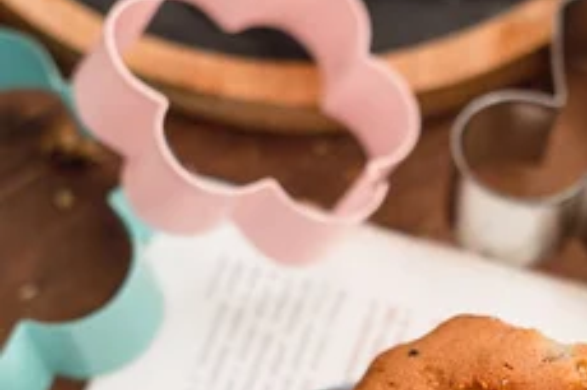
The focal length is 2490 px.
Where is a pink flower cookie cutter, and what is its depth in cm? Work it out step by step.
Location: (241, 11)
Edge pixels: (113, 6), (386, 189)
Size in pixels = √((386 - 113)² + (189 - 6)²) = 329 px
Actual size ≈ 7.5 cm
Distance = focal length · actual size / size in pixels = 2490 · 7.5 / 329 = 56.8 cm
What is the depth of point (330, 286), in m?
0.583
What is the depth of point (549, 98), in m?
0.591
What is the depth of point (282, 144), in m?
0.594
